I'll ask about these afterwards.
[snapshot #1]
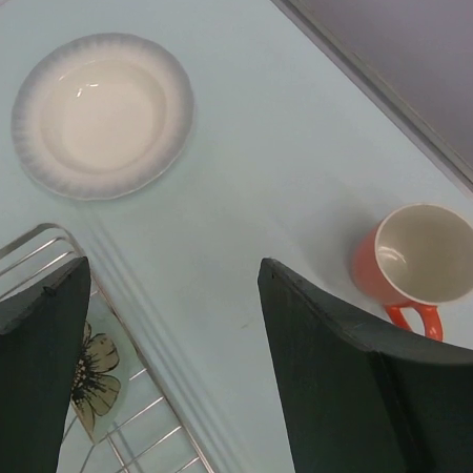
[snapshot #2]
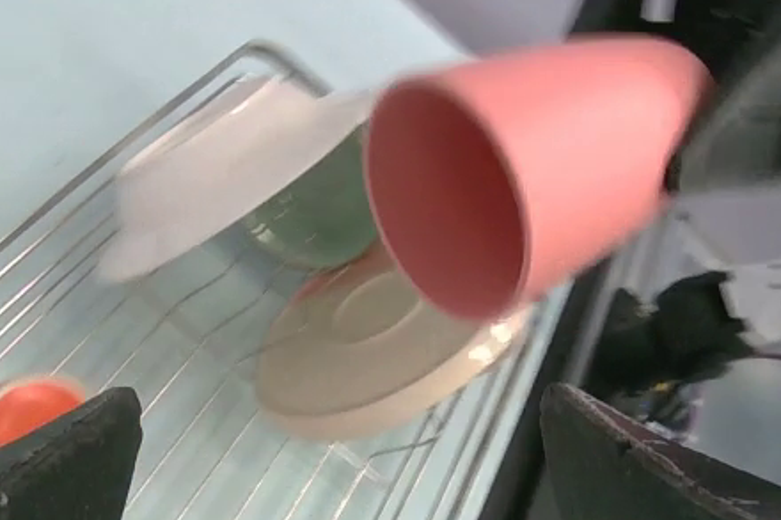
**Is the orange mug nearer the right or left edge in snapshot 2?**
right

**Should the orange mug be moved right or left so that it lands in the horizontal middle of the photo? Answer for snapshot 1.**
left

